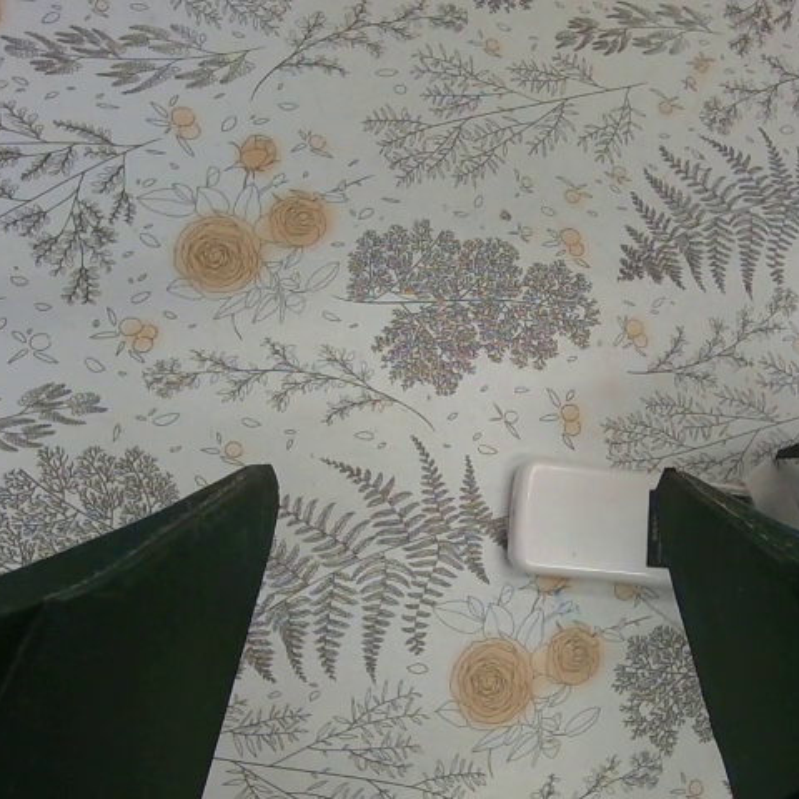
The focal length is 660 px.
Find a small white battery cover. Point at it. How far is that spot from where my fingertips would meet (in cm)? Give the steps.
Where the fingertips would meet: pixel (466, 484), depth ≈ 14.9 cm
Small white battery cover: pixel (576, 516), depth ≈ 30.9 cm
Forward = object depth - fingertip depth = 30.9 - 14.9 = 16.0 cm
Right of the fingertips ≈ 5.1 cm
Down from the fingertips ≈ 3.5 cm
Straight-line distance = sqrt(forward^2 + right^2 + down^2) = sqrt(16.0^2 + 5.1^2 + 3.5^2) = 17.2 cm
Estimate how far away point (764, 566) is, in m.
0.096
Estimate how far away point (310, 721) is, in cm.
28.1
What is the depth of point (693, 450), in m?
0.347
